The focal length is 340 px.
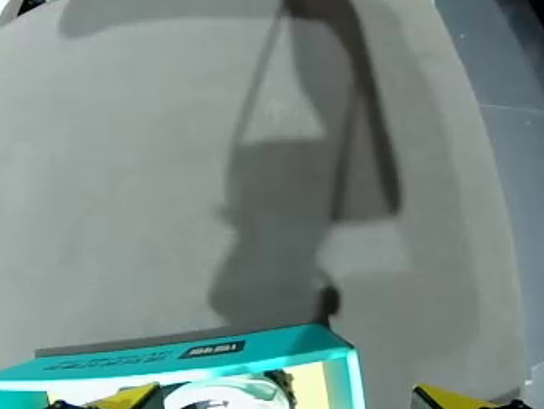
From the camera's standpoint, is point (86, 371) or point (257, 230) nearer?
point (86, 371)

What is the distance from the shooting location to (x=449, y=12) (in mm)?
1428

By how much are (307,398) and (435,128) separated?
0.37m

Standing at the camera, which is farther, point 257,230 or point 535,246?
point 535,246

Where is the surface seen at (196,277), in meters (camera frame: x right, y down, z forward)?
(-0.084, 0.077, 0.361)

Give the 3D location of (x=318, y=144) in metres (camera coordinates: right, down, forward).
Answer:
(0.054, -0.071, 0.397)

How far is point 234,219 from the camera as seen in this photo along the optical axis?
1.234 ft

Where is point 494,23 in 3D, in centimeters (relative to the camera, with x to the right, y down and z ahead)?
(119.3, -110.5, 143.9)

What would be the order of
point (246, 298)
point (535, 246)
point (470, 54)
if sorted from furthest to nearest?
point (470, 54), point (535, 246), point (246, 298)

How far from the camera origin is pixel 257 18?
1.443 ft

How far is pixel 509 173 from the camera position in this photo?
1231 millimetres

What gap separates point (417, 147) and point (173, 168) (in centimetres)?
29.6

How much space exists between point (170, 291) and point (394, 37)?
45.4cm

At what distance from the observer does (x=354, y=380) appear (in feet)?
0.69

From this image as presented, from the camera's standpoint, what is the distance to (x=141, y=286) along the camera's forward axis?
1.175 ft

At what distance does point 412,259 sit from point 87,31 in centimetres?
58.0

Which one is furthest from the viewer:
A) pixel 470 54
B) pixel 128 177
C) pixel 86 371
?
pixel 470 54

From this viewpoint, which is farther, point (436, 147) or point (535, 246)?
point (535, 246)

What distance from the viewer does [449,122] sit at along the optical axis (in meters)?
0.41

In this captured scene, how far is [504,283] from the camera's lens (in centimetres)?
36.5

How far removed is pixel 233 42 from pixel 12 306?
1.504 feet

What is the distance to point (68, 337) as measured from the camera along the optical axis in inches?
13.49

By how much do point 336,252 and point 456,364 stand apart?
0.683 ft
